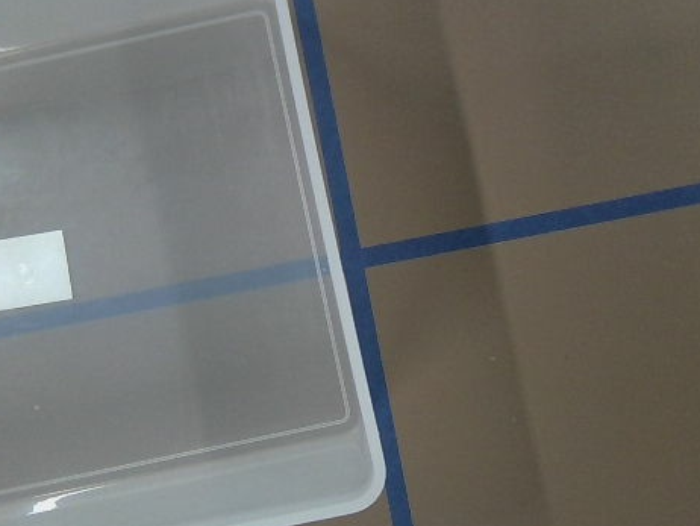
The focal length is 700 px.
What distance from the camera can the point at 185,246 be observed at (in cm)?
35.5

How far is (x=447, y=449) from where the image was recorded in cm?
34.4

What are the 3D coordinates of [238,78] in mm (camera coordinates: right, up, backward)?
(-55, 92, -358)

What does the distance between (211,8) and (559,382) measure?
0.25 meters

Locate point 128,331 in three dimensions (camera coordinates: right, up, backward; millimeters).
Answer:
(-111, -34, -354)

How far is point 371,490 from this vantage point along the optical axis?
24.6 cm

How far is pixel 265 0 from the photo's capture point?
14.12 inches

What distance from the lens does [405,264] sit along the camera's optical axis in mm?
350

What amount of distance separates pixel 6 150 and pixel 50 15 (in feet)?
0.23

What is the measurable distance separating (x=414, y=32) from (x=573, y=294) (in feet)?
0.50

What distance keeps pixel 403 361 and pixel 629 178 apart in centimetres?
14.4

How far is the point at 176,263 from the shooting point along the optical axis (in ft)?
1.17

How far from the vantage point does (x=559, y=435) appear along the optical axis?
342 millimetres

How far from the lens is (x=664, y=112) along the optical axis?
34.8 cm

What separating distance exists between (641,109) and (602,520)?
0.20 m

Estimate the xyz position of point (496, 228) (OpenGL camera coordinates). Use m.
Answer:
(0.073, 0.017, -0.349)

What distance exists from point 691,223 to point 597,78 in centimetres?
8.6

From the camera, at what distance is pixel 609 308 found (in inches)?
13.55
